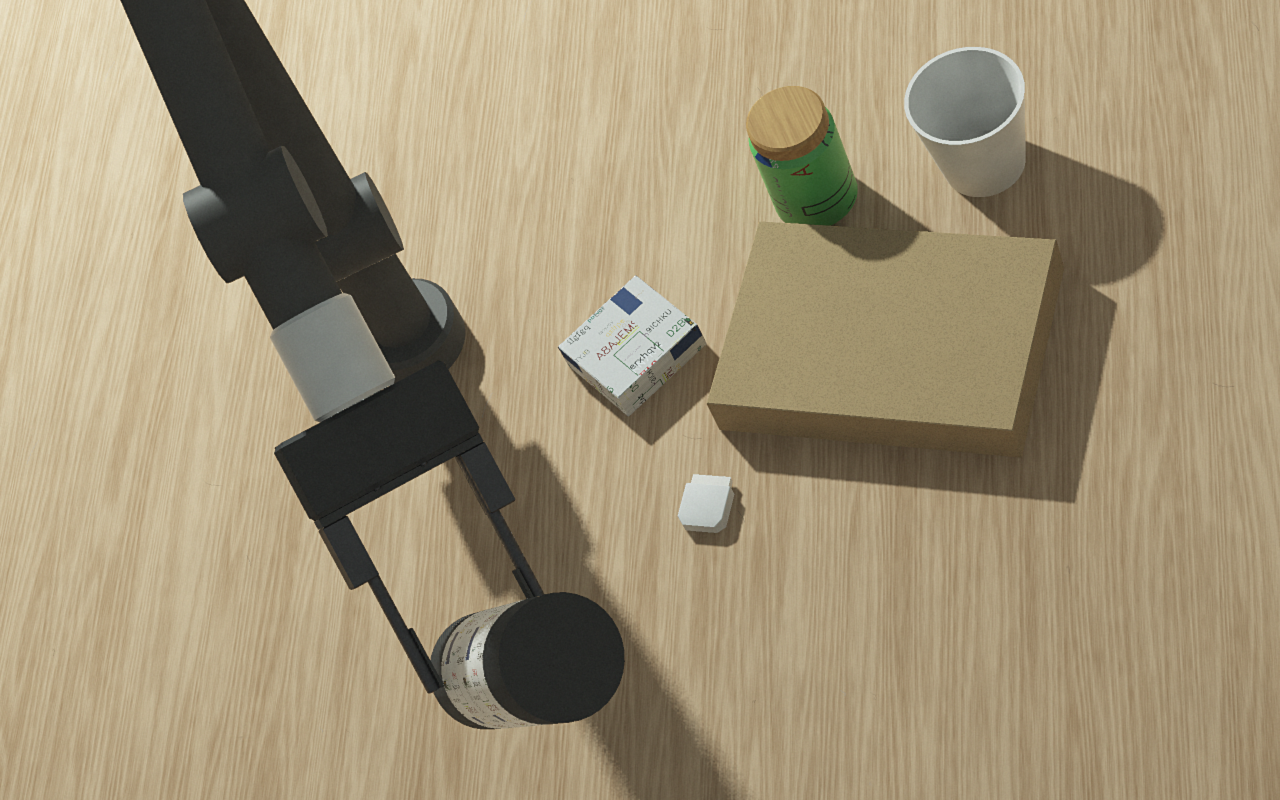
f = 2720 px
distance to pixel (335, 52) minus distance to pixel (1052, 506) (meters): 0.4
sensor-to-jar @ (801, 157) distance (meters): 2.0
the box @ (632, 345) observed depth (meters): 2.0
the plug @ (706, 503) depth value (meters): 2.0
